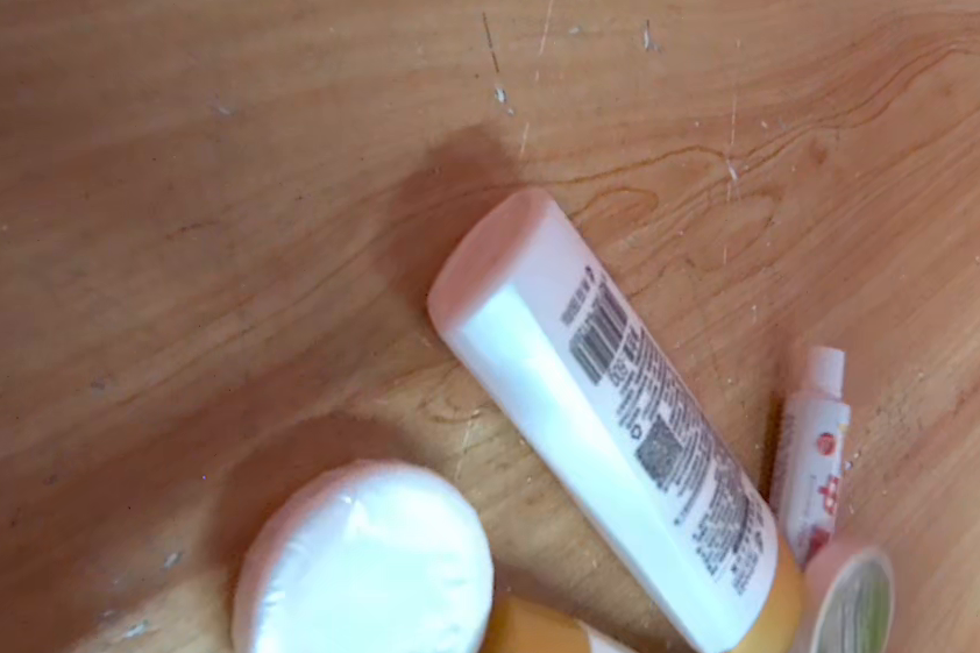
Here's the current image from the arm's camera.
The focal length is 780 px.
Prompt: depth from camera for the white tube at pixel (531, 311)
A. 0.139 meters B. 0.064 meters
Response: A

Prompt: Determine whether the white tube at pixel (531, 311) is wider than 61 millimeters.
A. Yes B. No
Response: B

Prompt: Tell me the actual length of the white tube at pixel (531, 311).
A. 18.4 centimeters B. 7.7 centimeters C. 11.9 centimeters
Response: C

